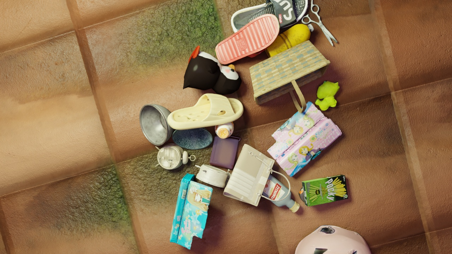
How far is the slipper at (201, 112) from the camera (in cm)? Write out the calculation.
Edge pixels: (166, 118), (243, 108)
Actual span across the line of sight: about 25.0 cm
Apparent span = sqrt((243 - 166)^2 + (118 - 108)^2) = 78 px
Focal length: about 320 px
Depth = focal length * actual span / apparent span = 320 * 25.0 / 78 = 102.6 cm
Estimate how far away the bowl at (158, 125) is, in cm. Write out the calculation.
Edge pixels: (156, 104), (156, 145)
Actual span across the line of sight: about 14.1 cm
Apparent span = 145 - 104 = 41 px
Depth = focal length * actual span / apparent span = 320 * 14.1 / 41 = 110.0 cm
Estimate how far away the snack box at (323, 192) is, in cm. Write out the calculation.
Edge pixels: (298, 194), (346, 186)
Actual span across the line of sight: about 16.4 cm
Apparent span = sqrt((346 - 298)^2 + (194 - 186)^2) = 49 px
Depth = focal length * actual span / apparent span = 320 * 16.4 / 49 = 107.1 cm
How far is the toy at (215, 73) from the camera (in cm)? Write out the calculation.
Edge pixels: (185, 72), (241, 81)
Actual span across the line of sight: about 18.8 cm
Apparent span = sqrt((241 - 185)^2 + (81 - 72)^2) = 57 px
Depth = focal length * actual span / apparent span = 320 * 18.8 / 57 = 105.5 cm
